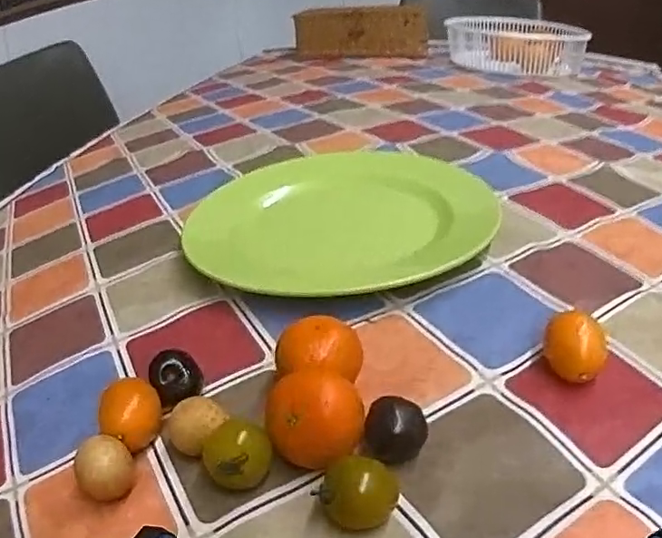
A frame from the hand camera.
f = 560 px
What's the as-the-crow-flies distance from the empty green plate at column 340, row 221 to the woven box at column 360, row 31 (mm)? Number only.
750
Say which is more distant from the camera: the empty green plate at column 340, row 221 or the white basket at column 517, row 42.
white basket
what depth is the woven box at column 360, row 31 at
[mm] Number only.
1021
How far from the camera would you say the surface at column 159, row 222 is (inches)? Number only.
18.0
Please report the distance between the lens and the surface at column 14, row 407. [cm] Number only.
27.8
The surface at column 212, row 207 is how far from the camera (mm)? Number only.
424
